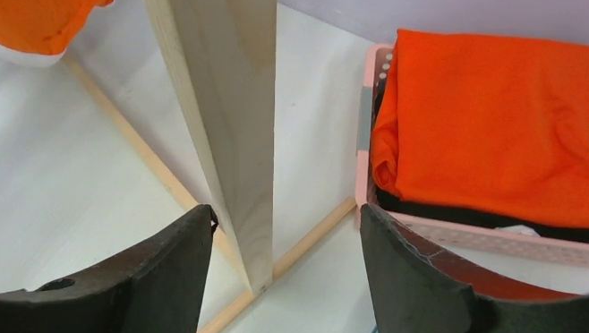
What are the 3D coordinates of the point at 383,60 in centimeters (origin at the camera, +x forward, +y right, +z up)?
(46.3, 10.6, 12.6)

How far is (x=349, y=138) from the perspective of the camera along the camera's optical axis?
484 millimetres

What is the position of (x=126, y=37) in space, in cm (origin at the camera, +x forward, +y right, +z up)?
(53.8, -23.6, 18.1)

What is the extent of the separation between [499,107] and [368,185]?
15.5 cm

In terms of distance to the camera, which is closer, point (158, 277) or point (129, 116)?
point (158, 277)

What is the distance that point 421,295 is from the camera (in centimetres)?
8.2

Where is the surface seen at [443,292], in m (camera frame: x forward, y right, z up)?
(0.070, 0.027, -0.023)

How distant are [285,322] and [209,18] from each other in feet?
1.17

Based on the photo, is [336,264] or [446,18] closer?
[336,264]

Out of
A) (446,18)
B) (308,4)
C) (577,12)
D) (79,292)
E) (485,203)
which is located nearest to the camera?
(79,292)

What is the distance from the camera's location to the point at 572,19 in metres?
0.41

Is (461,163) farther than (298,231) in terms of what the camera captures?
No

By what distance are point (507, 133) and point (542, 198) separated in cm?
6.9

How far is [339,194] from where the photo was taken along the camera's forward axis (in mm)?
448

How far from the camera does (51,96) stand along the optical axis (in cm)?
48.7

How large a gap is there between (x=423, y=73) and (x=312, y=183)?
0.559 feet

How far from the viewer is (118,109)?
0.48 m

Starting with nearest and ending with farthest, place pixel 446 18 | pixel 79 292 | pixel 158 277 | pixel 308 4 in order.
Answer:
pixel 79 292
pixel 158 277
pixel 446 18
pixel 308 4

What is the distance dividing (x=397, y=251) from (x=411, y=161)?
0.30 m

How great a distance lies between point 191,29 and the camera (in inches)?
2.92

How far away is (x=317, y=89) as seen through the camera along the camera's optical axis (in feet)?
1.69

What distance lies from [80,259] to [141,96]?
0.21 m

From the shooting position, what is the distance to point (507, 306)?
0.05 m
